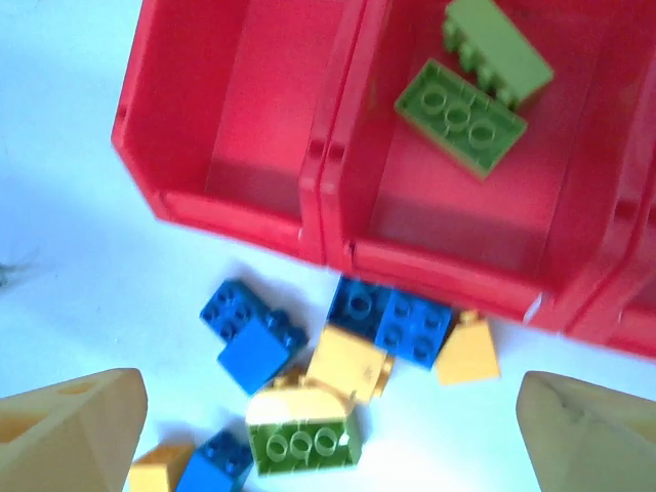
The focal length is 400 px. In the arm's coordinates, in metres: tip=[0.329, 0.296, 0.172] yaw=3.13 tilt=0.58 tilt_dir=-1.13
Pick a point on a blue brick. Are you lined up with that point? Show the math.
Blue brick: at (415, 323)
Where the gripper would land: (394, 321)
Offset right in the picture ≈ 0.011 m
Offset up in the picture ≈ 0.000 m
Picture right, in the arm's axes = (cos(yaw), sin(yaw)) = (cos(3.13), sin(3.13)) = (-1.000, 0.012)
Picture up, in the arm's axes = (-sin(yaw), cos(yaw)) = (-0.012, -1.000)
Move = offset right * picture right + offset up * picture up = 0.011 * (-1.000, 0.012) + 0.000 * (-0.012, -1.000) = (-0.011, 0.000) m
New position = tip + move = (0.329, 0.296) + (-0.011, 0.000) = (0.318, 0.296) m
Distance to move = sqrt((-0.011)^2 + 0.000^2) = 0.011 m
Lined up (within 0.02 m)? 0.011 < 0.02, so yes
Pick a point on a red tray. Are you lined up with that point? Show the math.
Red tray: at (520, 245)
Where the gripper would land: (394, 321)
Offset right in the picture ≈ 0.067 m
Offset up in the picture ≈ 0.041 m
Picture right, in the arm's axes = (cos(yaw), sin(yaw)) = (cos(3.13), sin(3.13)) = (-1.000, 0.012)
Picture up, in the arm's axes = (-sin(yaw), cos(yaw)) = (-0.012, -1.000)
Move = offset right * picture right + offset up * picture up = 0.067 * (-1.000, 0.012) + 0.041 * (-0.012, -1.000) = (-0.067, -0.040) m
New position = tip + move = (0.329, 0.296) + (-0.067, -0.040) = (0.262, 0.256) m
Distance to move = sqrt((-0.067)^2 + (-0.040)^2) = 0.078 m
Lined up (within 0.02 m)? 0.078 >= 0.02, so no
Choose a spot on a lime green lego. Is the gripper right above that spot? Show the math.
Lime green lego: at (456, 115)
Where the gripper would land: (394, 321)
Offset right in the picture ≈ 0.033 m
Offset up in the picture ≈ 0.110 m
Picture right, in the arm's axes = (cos(yaw), sin(yaw)) = (cos(3.13), sin(3.13)) = (-1.000, 0.012)
Picture up, in the arm's axes = (-sin(yaw), cos(yaw)) = (-0.012, -1.000)
Move = offset right * picture right + offset up * picture up = 0.033 * (-1.000, 0.012) + 0.110 * (-0.012, -1.000) = (-0.034, -0.110) m
New position = tip + move = (0.329, 0.296) + (-0.034, -0.110) = (0.295, 0.186) m
Distance to move = sqrt((-0.034)^2 + (-0.110)^2) = 0.115 m
Lined up (within 0.02 m)? 0.115 >= 0.02, so no
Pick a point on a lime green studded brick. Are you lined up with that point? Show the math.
Lime green studded brick: at (294, 446)
Where the gripper would land: (394, 321)
Offset right in the picture ≈ -0.061 m
Offset up in the picture ≈ -0.080 m
Picture right, in the arm's axes = (cos(yaw), sin(yaw)) = (cos(3.13), sin(3.13)) = (-1.000, 0.012)
Picture up, in the arm's axes = (-sin(yaw), cos(yaw)) = (-0.012, -1.000)
Move = offset right * picture right + offset up * picture up = -0.061 * (-1.000, 0.012) + (-0.080) * (-0.012, -1.000) = (0.062, 0.079) m
New position = tip + move = (0.329, 0.296) + (0.062, 0.079) = (0.391, 0.375) m
Distance to move = sqrt(0.062^2 + 0.079^2) = 0.100 m
Lined up (within 0.02 m)? 0.100 >= 0.02, so no
